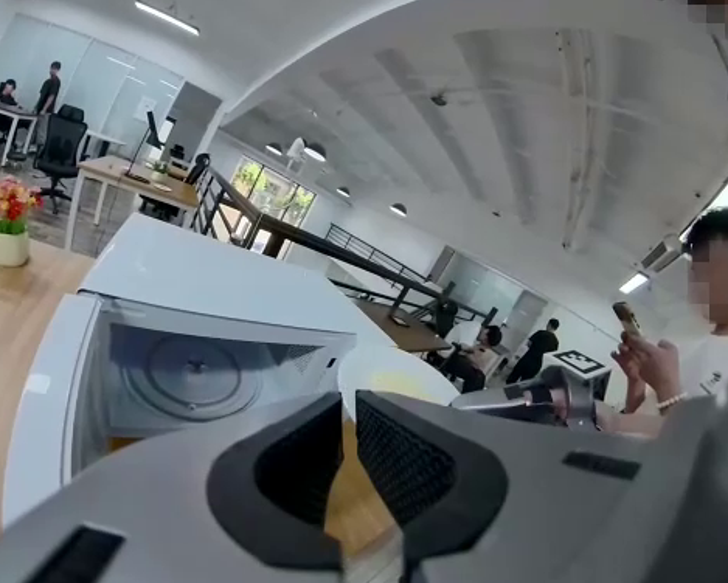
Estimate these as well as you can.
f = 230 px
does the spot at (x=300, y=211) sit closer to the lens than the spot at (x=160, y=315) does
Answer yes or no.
No.

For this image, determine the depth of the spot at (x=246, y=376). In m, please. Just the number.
0.43

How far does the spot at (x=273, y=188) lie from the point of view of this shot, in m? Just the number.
4.87

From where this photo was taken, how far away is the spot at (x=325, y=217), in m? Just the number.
5.45

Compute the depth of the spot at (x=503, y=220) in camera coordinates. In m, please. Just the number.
4.92

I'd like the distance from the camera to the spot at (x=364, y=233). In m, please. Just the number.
5.72

